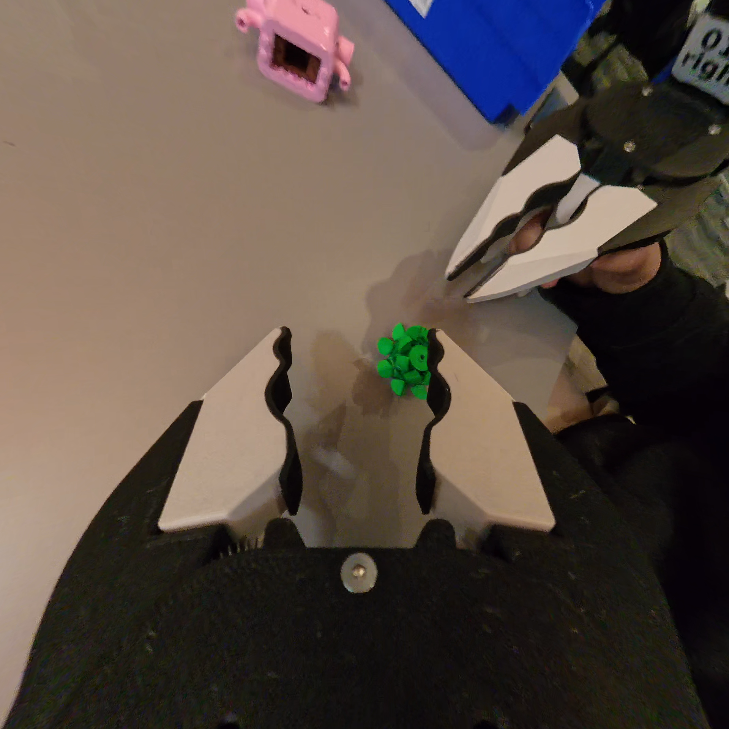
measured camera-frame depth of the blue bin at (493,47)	0.275 m
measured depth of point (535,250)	0.154 m
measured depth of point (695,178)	0.152 m
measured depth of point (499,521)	0.062 m
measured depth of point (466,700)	0.038 m
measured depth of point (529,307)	0.288 m
